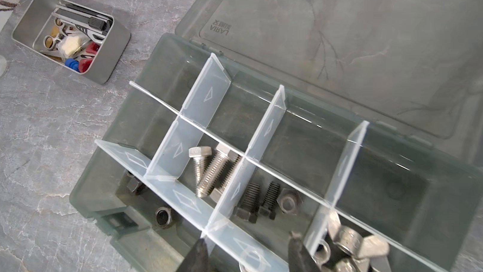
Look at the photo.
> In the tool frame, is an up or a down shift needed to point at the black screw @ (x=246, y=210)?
down
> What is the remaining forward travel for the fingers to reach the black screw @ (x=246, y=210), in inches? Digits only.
3.1
